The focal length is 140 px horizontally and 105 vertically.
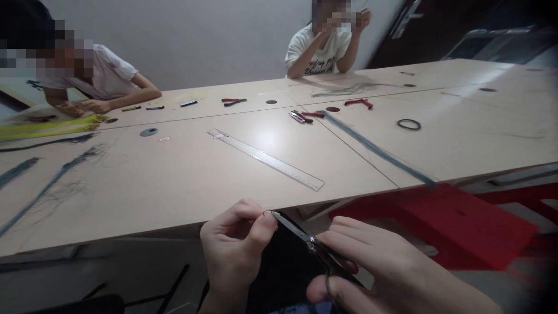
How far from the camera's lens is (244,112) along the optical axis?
559 millimetres

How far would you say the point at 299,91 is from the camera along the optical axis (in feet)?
2.471

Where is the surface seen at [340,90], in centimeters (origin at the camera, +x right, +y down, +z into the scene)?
(29.5, -44.0, 76.5)

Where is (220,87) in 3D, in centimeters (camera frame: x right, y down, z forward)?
(-37.0, -58.2, 82.8)

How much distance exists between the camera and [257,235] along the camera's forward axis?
0.107 meters

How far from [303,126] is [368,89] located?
20.97 inches

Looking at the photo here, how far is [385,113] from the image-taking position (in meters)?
0.584

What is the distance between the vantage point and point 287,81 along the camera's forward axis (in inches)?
35.52

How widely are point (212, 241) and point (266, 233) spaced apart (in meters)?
0.053

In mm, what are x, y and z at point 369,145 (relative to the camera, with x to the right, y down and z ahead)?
(241, -43, 435)

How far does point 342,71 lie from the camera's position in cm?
101.5

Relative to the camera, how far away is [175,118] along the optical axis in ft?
1.673

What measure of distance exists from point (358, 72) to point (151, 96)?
1.288 m

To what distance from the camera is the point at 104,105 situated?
1.725ft

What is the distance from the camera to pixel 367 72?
100.6cm
